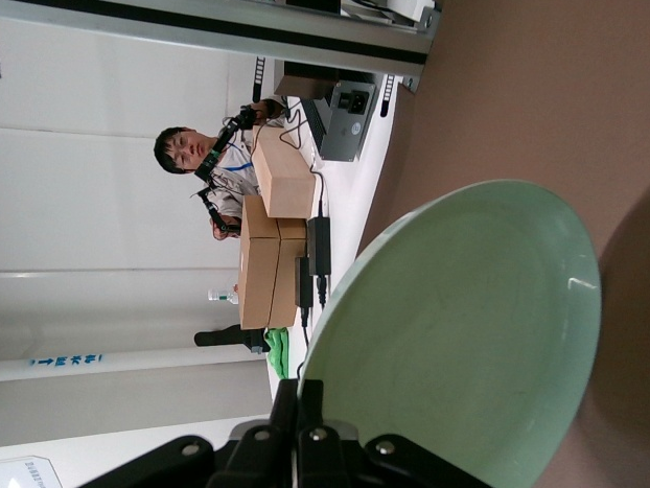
Report the depth value at pixel (x=349, y=214). Use cm. Answer in JSON.
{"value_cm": 62.6}
How much depth separates pixel (x=351, y=362) from pixel (x=483, y=178) in cm? Answer in JSON.
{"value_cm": 16.3}
Depth of pixel (x=620, y=358) from the viewer in cm? Answer in JSON.
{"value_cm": 21.2}
i need the depth for pixel (x=349, y=24)
Use cm. Answer in JSON.
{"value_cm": 35.4}
Please report the distance between the lens and pixel (x=508, y=258). Use cm. Answer in JSON.
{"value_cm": 17.3}
How far away from the viewer does pixel (x=436, y=132) sit in cm? Answer in JSON.
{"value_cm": 38.2}
Work out how far pixel (x=349, y=24) is from pixel (x=483, y=178). Use cm. Answer in JSON.
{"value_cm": 17.8}
